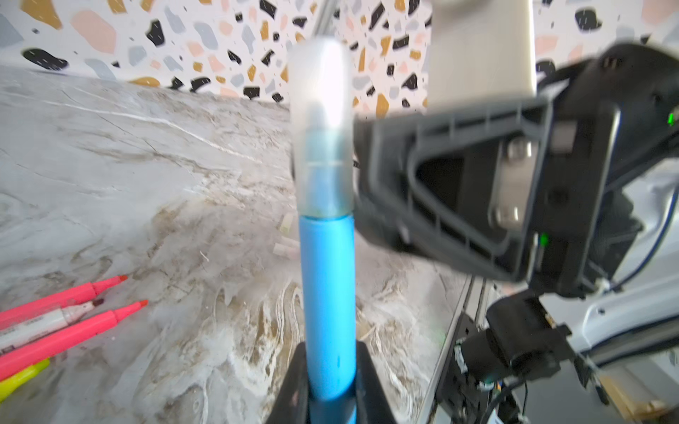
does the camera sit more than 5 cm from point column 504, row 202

Yes.

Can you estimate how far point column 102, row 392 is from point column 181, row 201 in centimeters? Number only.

21.7

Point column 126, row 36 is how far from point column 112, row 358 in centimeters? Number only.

53.5

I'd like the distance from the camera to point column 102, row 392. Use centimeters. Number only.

18.7

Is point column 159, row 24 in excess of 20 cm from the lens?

Yes.

